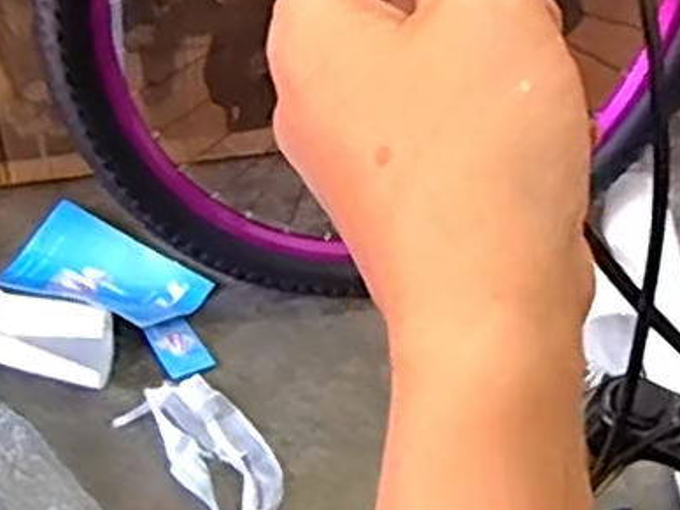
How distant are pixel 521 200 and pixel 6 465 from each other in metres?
0.813

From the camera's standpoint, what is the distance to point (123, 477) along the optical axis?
977mm

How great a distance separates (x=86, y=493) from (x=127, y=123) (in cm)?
35.0

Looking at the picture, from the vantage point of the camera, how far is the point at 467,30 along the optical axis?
244mm

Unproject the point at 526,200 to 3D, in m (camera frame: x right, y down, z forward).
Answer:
(0.040, -0.012, 0.232)

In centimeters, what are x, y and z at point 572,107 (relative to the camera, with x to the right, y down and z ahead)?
(5.2, -3.3, 24.6)

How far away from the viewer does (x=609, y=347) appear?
3.581 feet

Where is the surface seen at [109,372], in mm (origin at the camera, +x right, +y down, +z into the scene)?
(-234, 119, 1034)

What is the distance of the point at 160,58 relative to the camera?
3.600 ft

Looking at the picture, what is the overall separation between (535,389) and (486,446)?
0.016m

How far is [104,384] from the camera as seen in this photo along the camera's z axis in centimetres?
102.3

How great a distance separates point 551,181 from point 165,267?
94.1 centimetres

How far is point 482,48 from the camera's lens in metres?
0.242

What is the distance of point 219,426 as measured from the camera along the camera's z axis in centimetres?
101.7

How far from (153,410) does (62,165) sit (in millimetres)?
344

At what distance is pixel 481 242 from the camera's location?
23.0cm

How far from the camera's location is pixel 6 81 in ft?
3.516
